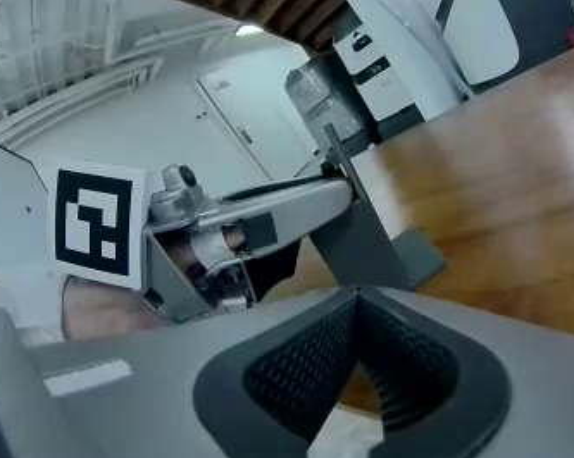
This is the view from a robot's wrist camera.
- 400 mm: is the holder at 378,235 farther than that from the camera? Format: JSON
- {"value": false}
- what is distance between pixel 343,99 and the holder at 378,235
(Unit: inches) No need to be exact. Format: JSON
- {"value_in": 85}
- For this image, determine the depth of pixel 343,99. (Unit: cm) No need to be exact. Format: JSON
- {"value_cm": 201}
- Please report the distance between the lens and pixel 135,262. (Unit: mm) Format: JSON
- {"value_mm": 148}
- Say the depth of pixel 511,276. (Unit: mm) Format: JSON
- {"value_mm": 147}
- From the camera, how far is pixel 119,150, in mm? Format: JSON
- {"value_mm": 2694}
